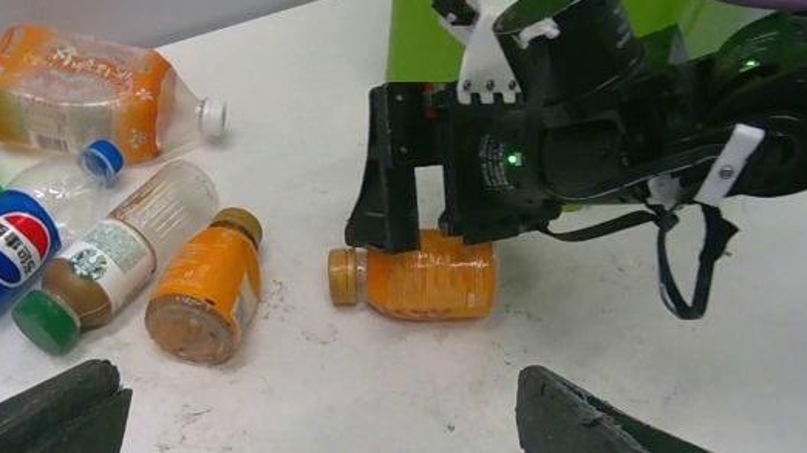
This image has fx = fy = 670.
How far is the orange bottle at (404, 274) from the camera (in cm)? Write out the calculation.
Physical span ≈ 11.7 cm
Edge pixels: (328, 274), (495, 274)
Apparent span = 495 − 328 = 167 px
Distance from the camera = focal length × physical span ÷ apparent span = 670 × 11.7 ÷ 167 = 46.9 cm
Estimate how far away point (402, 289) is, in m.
0.464
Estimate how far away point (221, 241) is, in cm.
45.9
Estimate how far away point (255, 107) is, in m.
0.647
